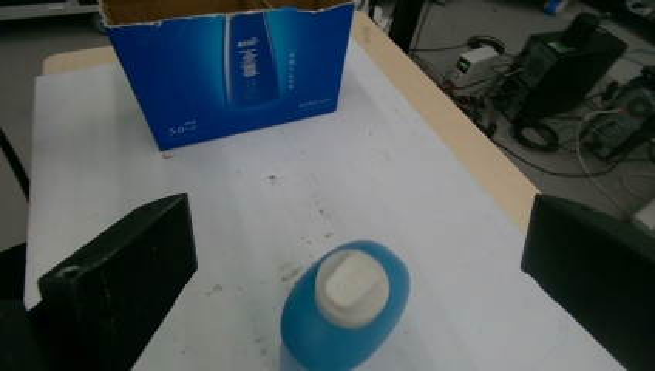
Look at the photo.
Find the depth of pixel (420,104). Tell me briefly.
Seen from the camera, pixel (420,104) lies at a depth of 52.7 centimetres.
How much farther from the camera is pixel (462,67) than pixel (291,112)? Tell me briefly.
Pixel (462,67) is more remote from the camera than pixel (291,112) by 116.6 centimetres.
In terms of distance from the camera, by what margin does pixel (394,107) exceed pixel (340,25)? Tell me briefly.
The difference in camera distance, pixel (394,107) minus pixel (340,25), is 13.4 centimetres.
